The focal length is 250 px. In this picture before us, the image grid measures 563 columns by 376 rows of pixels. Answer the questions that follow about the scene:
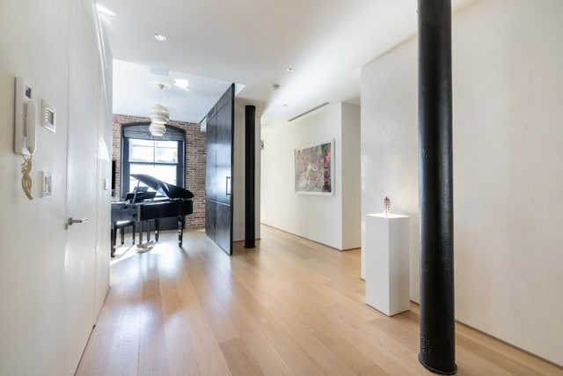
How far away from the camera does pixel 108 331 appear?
2.16 metres

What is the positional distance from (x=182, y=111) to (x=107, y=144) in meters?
3.41

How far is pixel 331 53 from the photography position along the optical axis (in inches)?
120

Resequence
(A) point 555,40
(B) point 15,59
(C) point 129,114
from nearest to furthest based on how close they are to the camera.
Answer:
(B) point 15,59 < (A) point 555,40 < (C) point 129,114

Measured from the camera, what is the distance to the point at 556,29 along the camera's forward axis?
1744mm

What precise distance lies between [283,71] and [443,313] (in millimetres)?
3364

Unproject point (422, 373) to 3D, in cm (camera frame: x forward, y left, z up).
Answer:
(168, -97, -127)

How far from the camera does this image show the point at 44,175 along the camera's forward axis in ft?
3.78

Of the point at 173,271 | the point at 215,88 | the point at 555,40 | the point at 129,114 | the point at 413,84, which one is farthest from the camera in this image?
the point at 129,114

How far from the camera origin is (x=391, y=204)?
117 inches

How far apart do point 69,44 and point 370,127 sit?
3061mm

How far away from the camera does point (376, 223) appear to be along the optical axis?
8.53ft

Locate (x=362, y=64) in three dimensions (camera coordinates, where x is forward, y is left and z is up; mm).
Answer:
(3328, -1105, 1672)

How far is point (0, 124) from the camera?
0.81 m

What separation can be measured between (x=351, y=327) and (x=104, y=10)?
3723 millimetres

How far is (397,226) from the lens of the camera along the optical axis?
2.51 metres

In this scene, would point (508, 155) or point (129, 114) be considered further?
point (129, 114)

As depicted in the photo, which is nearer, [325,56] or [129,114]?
[325,56]

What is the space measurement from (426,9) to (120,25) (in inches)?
112

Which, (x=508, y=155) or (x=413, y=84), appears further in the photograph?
(x=413, y=84)

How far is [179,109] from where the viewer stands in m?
5.90

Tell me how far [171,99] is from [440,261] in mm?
5471

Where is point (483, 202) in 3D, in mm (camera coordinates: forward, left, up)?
(2139, -1762, -130)
